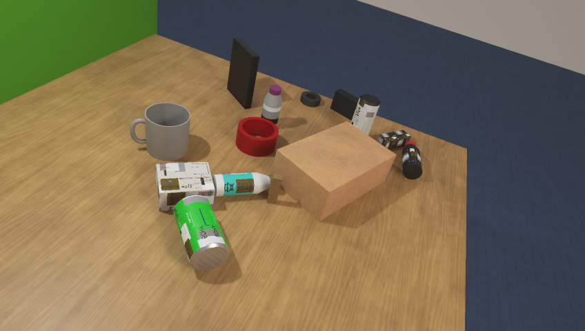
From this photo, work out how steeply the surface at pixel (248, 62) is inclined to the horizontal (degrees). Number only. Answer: 89
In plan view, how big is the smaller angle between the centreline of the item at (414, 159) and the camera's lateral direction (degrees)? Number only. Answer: 79
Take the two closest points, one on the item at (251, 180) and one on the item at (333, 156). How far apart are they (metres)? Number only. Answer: 0.01
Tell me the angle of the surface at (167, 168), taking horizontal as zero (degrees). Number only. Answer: 0
